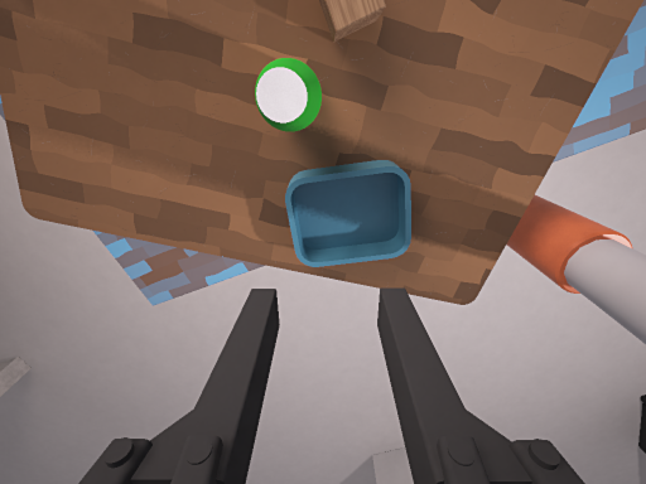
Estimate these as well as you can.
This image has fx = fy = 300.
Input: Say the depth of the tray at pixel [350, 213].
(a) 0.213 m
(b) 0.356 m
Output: b
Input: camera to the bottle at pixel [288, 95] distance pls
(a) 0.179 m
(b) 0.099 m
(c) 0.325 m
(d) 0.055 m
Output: a
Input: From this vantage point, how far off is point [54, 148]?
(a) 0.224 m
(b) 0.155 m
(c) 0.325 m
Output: c
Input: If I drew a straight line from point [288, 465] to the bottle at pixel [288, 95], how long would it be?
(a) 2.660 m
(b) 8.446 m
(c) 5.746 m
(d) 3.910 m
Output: a
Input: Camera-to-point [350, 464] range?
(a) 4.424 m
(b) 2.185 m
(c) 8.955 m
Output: b
